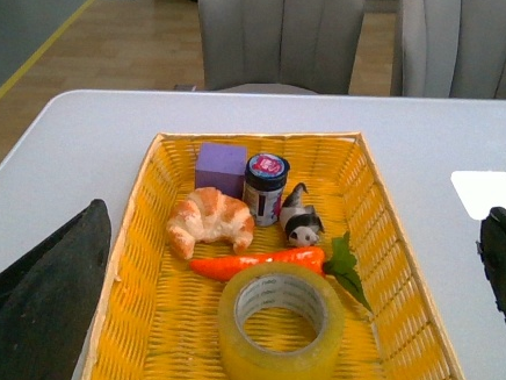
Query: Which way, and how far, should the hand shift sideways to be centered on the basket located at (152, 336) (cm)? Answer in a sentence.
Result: The left/right displacement of the basket located at (152, 336) relative to the tool tip is 9.7 cm left.
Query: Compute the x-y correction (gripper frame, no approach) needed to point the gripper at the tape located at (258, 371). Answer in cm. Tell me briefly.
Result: Move 0.1 cm left and 28.1 cm down.
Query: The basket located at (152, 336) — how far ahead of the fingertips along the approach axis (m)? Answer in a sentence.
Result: Only counting the approach direction, the basket located at (152, 336) is forward of the fingertip plane by 0.191 m.
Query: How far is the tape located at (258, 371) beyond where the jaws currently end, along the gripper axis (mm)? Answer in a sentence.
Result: The fingertips would draw level with the tape located at (258, 371) after a forward move of 138 mm.
